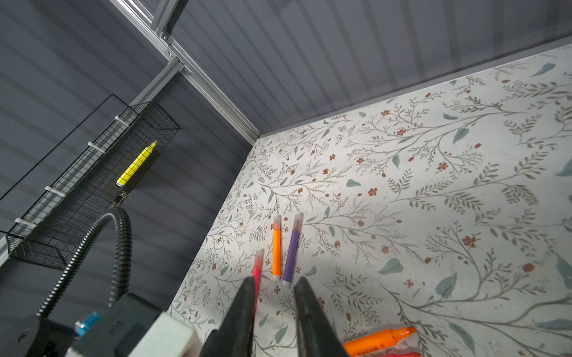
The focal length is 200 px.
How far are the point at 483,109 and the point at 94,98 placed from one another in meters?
0.85

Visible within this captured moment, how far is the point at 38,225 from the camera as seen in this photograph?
44.3 centimetres

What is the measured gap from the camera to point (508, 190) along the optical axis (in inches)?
9.79

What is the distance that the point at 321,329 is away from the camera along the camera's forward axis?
0.06 meters

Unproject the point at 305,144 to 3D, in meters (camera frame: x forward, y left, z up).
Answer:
(0.585, -0.088, 0.082)

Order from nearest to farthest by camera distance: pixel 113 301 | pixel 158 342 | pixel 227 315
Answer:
pixel 227 315, pixel 158 342, pixel 113 301

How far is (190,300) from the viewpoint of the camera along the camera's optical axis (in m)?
0.53

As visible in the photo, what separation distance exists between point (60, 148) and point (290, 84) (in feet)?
2.01

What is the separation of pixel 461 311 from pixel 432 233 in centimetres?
8.7

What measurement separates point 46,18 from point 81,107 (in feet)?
0.67

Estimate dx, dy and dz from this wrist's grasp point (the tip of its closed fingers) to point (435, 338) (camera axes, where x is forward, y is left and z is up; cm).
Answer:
(12.6, -17.8, -12.0)

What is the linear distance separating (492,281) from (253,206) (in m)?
0.47

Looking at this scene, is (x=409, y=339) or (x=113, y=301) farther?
(x=409, y=339)

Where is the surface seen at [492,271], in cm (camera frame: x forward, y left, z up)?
(22.1, -24.0, -10.1)

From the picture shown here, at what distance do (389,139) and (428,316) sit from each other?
28.6 cm

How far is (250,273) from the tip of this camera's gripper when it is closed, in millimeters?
390

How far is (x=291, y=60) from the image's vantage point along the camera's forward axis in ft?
1.78

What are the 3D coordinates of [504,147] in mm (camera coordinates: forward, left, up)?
(276, -316, 34)

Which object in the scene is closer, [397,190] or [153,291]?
[397,190]

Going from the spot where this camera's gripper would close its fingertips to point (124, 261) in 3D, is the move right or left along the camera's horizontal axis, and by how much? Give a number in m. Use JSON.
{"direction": "left", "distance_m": 0.098}

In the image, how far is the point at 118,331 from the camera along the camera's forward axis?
0.09 meters

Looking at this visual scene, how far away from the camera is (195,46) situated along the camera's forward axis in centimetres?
63.9

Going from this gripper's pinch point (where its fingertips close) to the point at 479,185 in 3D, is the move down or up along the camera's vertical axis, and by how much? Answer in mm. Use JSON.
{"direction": "up", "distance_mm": 36}

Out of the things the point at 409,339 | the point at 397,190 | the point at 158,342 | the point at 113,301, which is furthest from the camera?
the point at 397,190

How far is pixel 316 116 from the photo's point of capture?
0.67 m

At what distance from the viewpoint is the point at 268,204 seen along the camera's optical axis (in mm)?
543

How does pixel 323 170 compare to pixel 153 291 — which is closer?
pixel 323 170
